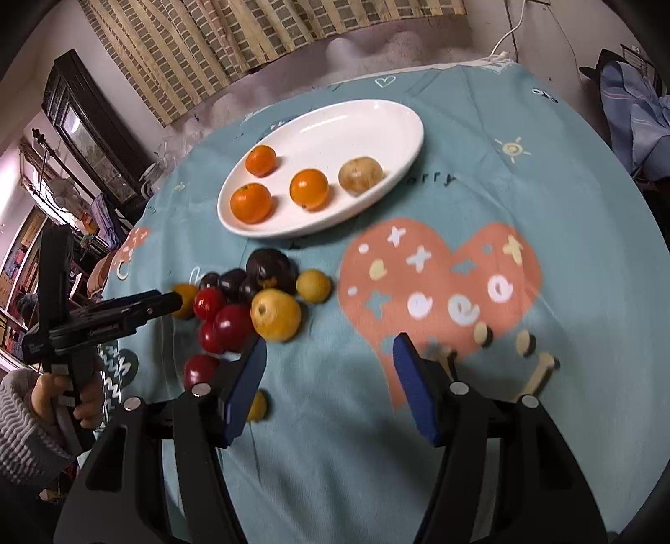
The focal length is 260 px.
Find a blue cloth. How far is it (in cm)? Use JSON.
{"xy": [338, 467], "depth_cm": 12.5}
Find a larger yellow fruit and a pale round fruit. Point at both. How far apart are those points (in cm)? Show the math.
Larger yellow fruit: pixel (275, 310), depth ≈ 17.1 cm
Pale round fruit: pixel (313, 286), depth ≈ 18.6 cm
Difference across the image ≈ 2.9 cm
Depth difference = 18.6 − 17.1 = 1.5 cm
Straight-line distance = √(difference across the image² + depth difference²) = √(2.9² + 1.5²) = 3.3 cm
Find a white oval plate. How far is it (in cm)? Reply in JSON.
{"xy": [385, 131], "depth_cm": 27.2}
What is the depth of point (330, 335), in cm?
17.8
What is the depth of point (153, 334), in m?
0.262
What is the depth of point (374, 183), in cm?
21.4
